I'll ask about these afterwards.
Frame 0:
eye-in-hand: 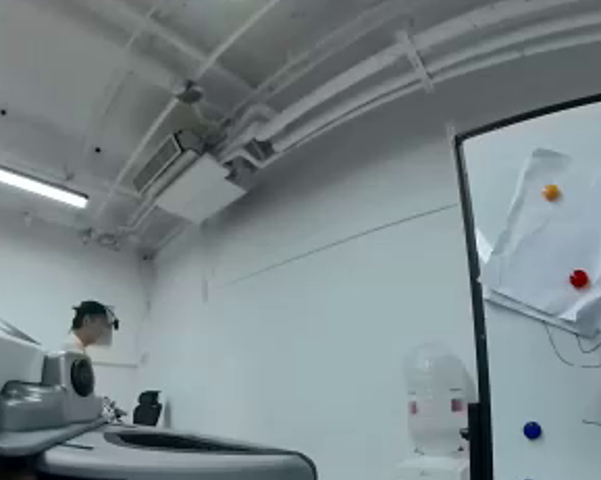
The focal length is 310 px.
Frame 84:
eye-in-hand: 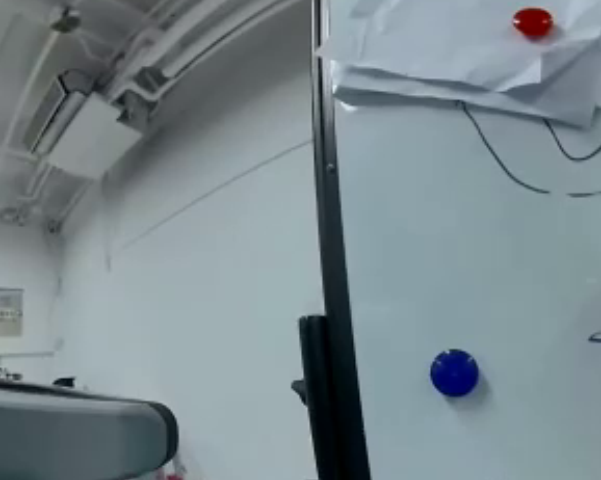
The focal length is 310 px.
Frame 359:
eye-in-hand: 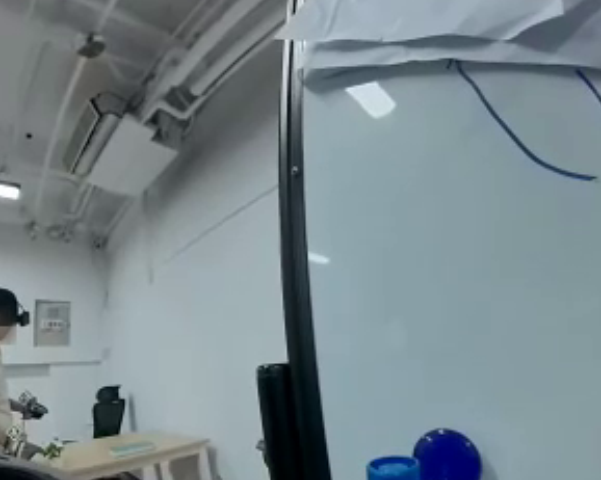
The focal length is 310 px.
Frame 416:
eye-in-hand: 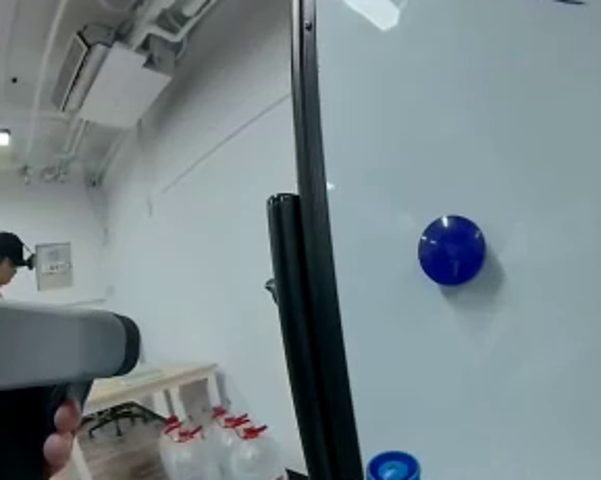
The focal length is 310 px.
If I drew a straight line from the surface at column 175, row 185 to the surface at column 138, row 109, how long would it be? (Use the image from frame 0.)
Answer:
Approx. 77 centimeters
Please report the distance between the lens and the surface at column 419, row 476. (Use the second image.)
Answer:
Approx. 15 centimeters
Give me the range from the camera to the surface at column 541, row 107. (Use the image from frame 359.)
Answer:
Approx. 11 centimeters
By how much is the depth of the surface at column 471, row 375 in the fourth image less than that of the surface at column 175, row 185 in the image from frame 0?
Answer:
299 centimeters
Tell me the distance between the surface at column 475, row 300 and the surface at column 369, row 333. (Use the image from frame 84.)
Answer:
Approx. 8 centimeters
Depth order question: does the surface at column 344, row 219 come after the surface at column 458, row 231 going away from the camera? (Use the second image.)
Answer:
Yes
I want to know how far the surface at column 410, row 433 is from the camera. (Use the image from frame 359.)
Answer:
Approx. 11 centimeters
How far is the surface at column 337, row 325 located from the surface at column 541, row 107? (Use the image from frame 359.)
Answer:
Approx. 14 centimeters
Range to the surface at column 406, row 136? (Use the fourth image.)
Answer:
Approx. 15 centimeters
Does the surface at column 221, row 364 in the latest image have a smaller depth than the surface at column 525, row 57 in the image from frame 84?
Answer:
No
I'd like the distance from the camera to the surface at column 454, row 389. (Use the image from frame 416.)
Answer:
Approx. 12 centimeters
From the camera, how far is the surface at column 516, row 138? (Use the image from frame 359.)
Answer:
Approx. 11 centimeters
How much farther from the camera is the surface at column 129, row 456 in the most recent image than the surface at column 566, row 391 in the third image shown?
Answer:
228 centimeters
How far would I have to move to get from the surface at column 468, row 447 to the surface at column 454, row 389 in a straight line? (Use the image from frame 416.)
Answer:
Approx. 3 centimeters
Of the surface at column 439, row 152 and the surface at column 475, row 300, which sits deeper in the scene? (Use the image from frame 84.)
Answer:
The surface at column 439, row 152
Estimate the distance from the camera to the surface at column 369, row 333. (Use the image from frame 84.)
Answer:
Approx. 20 centimeters
